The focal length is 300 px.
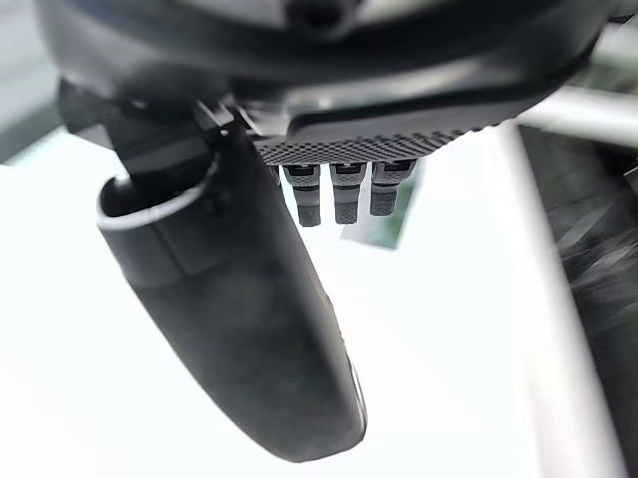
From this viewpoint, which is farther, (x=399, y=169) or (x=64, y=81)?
(x=399, y=169)

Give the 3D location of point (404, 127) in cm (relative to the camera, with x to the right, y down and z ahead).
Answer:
(1.6, -2.2, 5.8)

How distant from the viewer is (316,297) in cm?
7.1

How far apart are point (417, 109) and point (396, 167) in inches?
2.71

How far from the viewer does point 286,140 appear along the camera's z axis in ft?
0.21

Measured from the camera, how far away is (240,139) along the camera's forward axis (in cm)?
5.4

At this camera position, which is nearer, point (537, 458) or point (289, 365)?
point (289, 365)

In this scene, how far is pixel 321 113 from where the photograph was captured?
53 millimetres

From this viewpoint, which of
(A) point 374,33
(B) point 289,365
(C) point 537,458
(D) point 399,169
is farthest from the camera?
(C) point 537,458

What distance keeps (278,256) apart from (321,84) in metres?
0.03

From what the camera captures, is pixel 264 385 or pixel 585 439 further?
pixel 585 439

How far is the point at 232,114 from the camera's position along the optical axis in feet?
0.17

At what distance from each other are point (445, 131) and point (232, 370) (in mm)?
67

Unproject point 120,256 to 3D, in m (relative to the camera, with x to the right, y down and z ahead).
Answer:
(-0.035, 0.002, 0.051)

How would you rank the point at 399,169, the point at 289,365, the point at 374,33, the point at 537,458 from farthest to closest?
the point at 537,458 > the point at 399,169 > the point at 289,365 > the point at 374,33

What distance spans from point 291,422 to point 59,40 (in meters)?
0.09

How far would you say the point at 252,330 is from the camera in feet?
0.20

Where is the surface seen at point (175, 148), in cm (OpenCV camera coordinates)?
(-2.5, -1.6, 5.1)

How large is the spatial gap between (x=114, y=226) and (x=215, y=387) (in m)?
0.04

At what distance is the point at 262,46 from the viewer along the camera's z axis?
0.137 ft

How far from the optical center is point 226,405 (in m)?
0.07

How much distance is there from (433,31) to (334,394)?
0.255 feet

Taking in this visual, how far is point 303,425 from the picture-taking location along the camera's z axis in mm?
76
